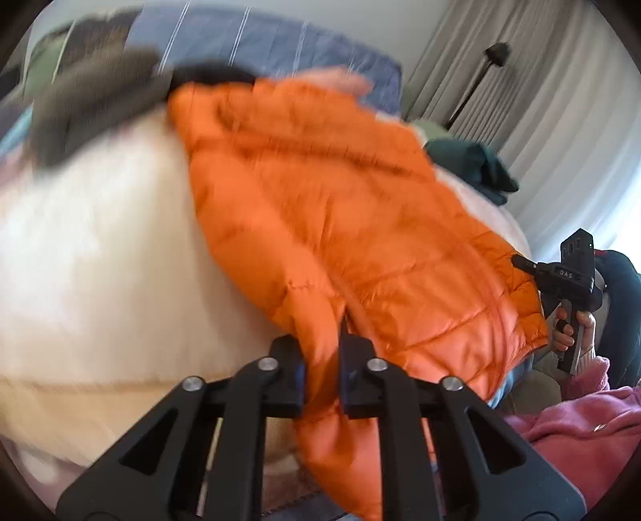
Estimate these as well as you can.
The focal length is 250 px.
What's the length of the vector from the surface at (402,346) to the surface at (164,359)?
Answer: 15.1 centimetres
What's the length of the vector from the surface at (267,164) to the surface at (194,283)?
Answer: 14.0 centimetres
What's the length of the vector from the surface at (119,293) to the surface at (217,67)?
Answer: 40.4 centimetres
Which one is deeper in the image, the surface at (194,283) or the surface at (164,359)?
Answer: The surface at (194,283)
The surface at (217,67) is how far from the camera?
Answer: 30.8 centimetres
